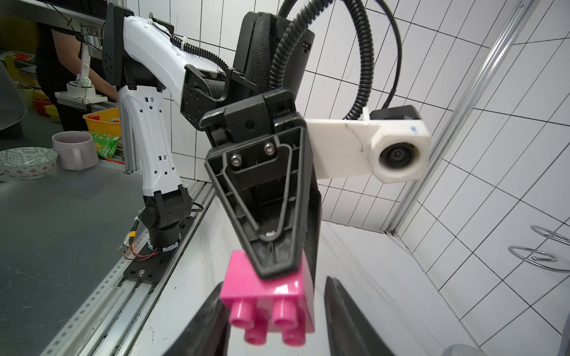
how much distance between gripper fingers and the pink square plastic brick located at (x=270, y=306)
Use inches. 0.7
